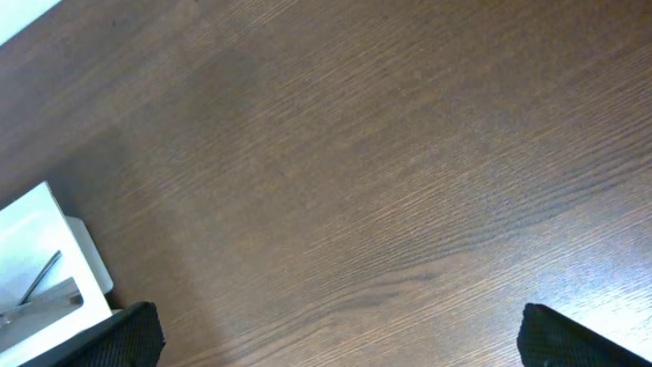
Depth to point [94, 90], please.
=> About 38.7 centimeters
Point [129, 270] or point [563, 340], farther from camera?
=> Point [129, 270]
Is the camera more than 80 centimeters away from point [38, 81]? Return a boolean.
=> False
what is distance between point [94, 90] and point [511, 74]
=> About 39.9 centimeters
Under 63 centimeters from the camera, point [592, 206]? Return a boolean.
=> True
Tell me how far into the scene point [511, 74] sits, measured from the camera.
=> About 30.6 centimeters
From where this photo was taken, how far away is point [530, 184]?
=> About 30.1 centimeters
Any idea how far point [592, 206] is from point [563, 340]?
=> About 27.2 centimeters
